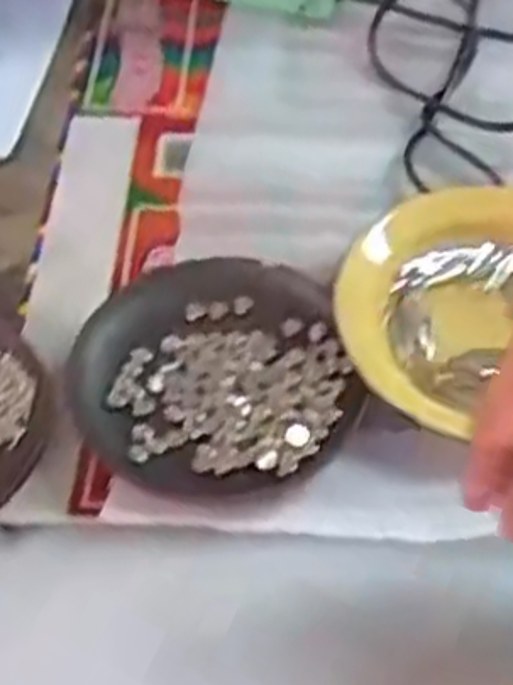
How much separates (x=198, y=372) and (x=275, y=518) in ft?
0.246

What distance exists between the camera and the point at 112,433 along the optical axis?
1.318 ft

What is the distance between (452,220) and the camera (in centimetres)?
45.9

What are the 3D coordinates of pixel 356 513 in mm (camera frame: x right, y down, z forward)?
(37, 64, 381)

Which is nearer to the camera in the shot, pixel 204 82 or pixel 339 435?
pixel 339 435

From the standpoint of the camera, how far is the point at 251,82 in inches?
21.46

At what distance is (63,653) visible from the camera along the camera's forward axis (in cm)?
36.0

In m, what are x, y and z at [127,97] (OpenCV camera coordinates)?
(-0.065, -0.126, 0.551)

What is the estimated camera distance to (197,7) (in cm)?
57.9

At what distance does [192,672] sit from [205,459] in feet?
0.267

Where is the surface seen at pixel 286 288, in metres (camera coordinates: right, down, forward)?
(0.013, -0.023, 0.440)

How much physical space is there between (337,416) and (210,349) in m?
0.064

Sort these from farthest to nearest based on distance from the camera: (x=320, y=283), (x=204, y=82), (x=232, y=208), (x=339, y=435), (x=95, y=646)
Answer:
1. (x=204, y=82)
2. (x=232, y=208)
3. (x=320, y=283)
4. (x=339, y=435)
5. (x=95, y=646)

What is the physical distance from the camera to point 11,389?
42.2cm

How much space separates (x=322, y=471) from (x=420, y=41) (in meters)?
0.264

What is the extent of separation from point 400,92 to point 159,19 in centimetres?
14.4

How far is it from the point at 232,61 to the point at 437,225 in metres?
0.161

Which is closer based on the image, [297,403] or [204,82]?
[297,403]

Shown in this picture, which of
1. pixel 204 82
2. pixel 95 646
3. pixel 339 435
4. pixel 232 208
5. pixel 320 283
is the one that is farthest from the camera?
pixel 204 82

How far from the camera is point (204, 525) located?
1.256 feet

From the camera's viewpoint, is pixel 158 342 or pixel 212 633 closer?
pixel 212 633

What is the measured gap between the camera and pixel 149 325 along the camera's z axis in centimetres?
43.8

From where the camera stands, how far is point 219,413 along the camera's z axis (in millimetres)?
412
